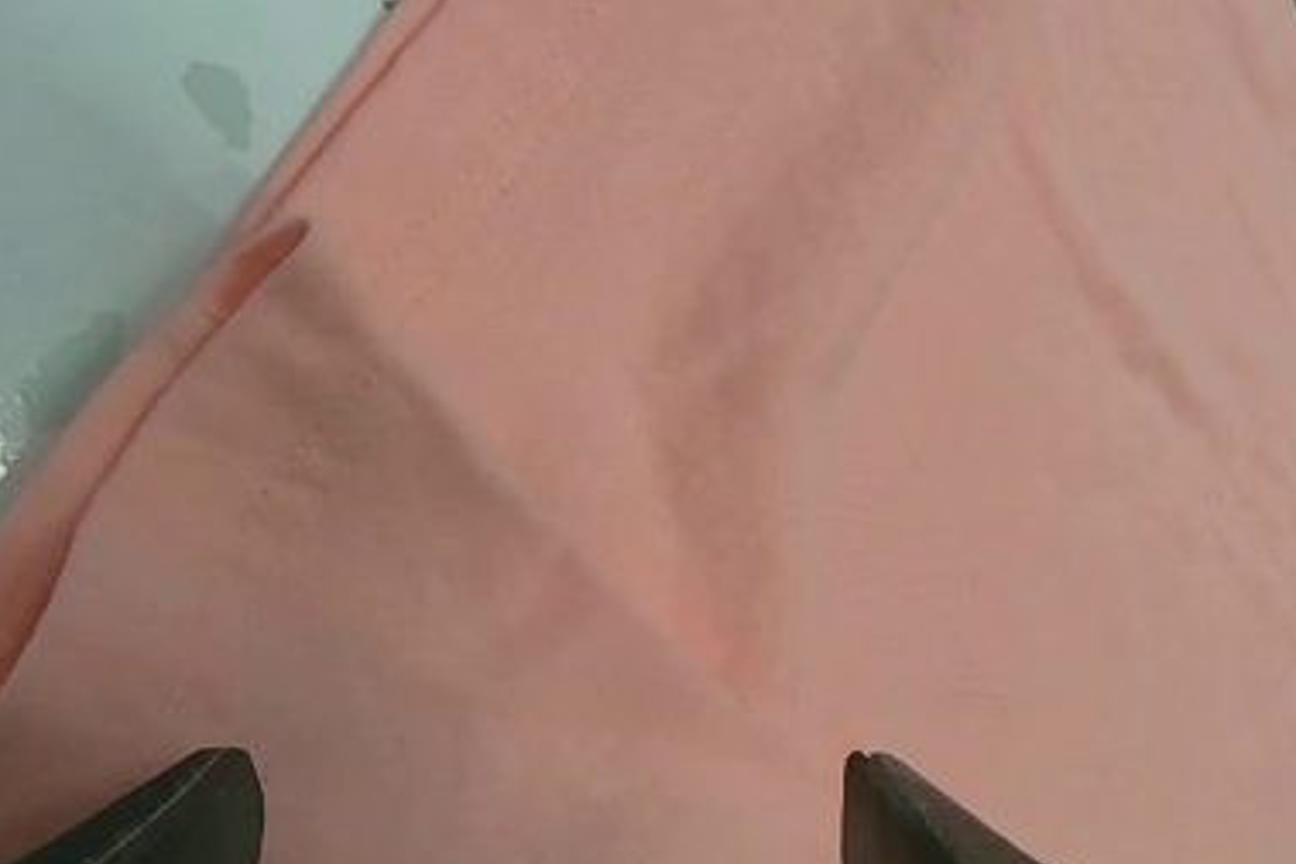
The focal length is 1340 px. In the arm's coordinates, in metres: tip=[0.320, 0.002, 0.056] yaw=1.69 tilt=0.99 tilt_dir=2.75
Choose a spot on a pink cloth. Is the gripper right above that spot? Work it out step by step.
Pink cloth: pixel (858, 306)
Going straight down, the gripper lands at: (352, 727)
Error right in the picture ≈ 0.100 m
Error up in the picture ≈ 0.069 m
Picture right, in the arm's axes = (cos(yaw), sin(yaw)) = (cos(1.69), sin(1.69)) = (-0.119, 0.993)
Picture up, in the arm's axes = (-sin(yaw), cos(yaw)) = (-0.993, -0.119)
Move = error right × picture right + error up × picture up = 0.100 × (-0.119, 0.993) + 0.069 × (-0.993, -0.119) = (-0.080, 0.091) m
Goal = tip + move = (0.320, 0.002) + (-0.080, 0.091) = (0.240, 0.093) m
Length of the move = √((-0.080)² + 0.091²) = 0.121 m
Lined up (within 0.02 m)? 0.121 ≥ 0.02, so no
